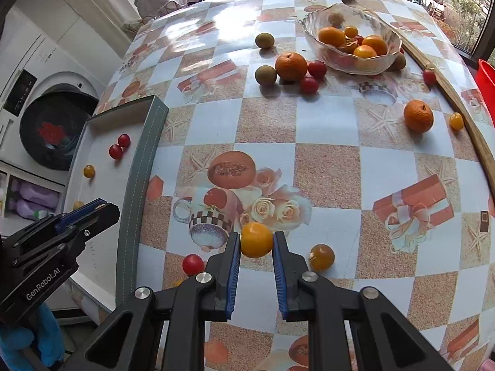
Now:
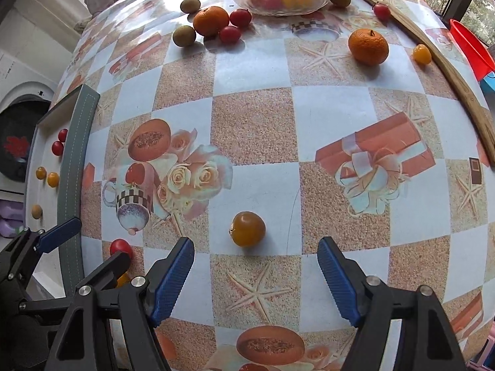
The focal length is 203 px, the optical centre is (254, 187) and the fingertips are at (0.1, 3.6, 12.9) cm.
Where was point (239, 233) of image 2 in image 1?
[317, 260]
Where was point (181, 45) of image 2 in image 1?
[262, 83]
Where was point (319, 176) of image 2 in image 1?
[374, 221]
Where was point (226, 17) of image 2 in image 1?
[306, 66]
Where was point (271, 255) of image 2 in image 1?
[333, 278]
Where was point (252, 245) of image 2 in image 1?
[323, 269]
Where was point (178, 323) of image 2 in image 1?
[238, 330]
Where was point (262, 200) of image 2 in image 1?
[332, 236]
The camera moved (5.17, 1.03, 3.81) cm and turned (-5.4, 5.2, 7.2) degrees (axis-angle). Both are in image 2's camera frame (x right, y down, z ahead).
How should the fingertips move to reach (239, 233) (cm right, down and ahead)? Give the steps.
Match in image 1: (317, 260)
Lens distortion: too large to triangulate
Depth ≈ 12.1 cm
Right of the camera = (x - centre x) × depth / focal length = (239 - 254) × 12.1 / 203 = -0.9 cm
Down from the camera = (y - centre y) × depth / focal length = (233 - 187) × 12.1 / 203 = 2.7 cm
Offset = (right, down, depth) - fingertips = (-0.9, 2.7, 12.1) - (0.1, 3.6, 12.9) = (-1.0, -0.9, -0.8) cm
Between the fingers? maybe
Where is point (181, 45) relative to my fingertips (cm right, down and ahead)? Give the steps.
Match in image 1: (262, 83)
Lens distortion: too large to triangulate
Depth ≈ 16.8 cm
Right of the camera ≈ -7.9 cm
Down from the camera ≈ -15.3 cm
Offset = (right, down, depth) - fingertips = (-7.9, -15.3, 16.8) - (0.1, 3.6, 12.9) = (-8.0, -18.9, 3.9) cm
Between the fingers? no
